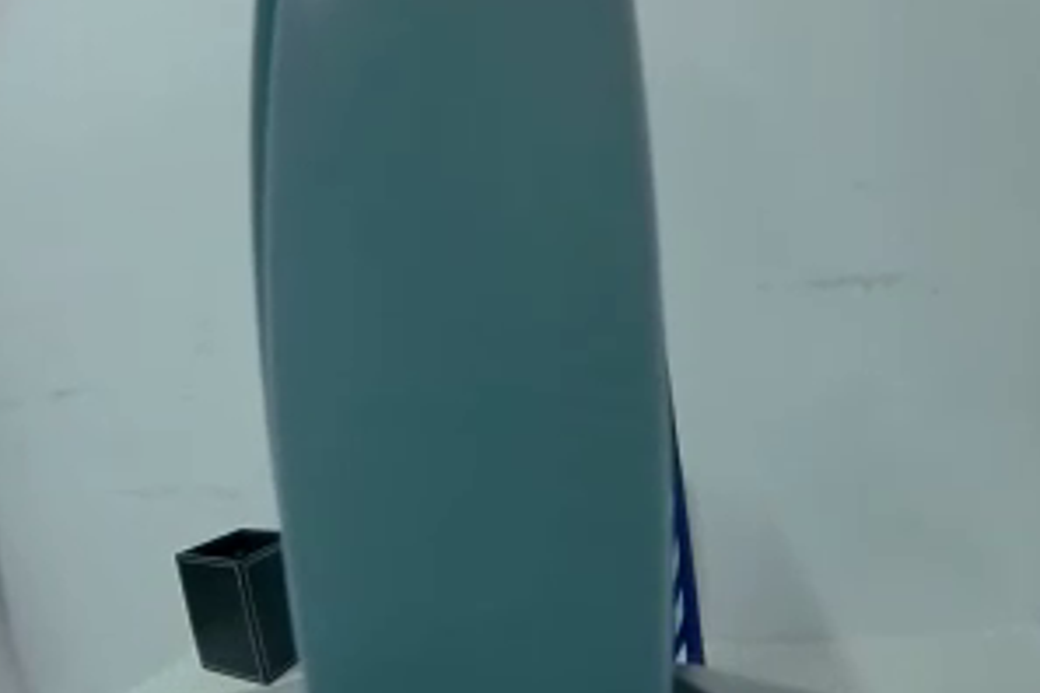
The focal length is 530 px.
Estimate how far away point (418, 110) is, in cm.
6.1
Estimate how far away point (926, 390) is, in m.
0.363
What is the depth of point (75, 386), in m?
0.650
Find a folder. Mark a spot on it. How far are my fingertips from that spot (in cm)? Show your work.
Where the fingertips would meet: at (501, 631), depth ≈ 10.7 cm
Folder: at (463, 428), depth ≈ 5.9 cm
Forward = object depth - fingertip depth = 5.9 - 10.7 = -4.8 cm
Right of the fingertips ≈ -0.1 cm
Down from the fingertips ≈ -4.8 cm
Straight-line distance = sqrt(forward^2 + right^2 + down^2) = sqrt((-4.8)^2 + (-0.1)^2 + (-4.8)^2) = 6.8 cm
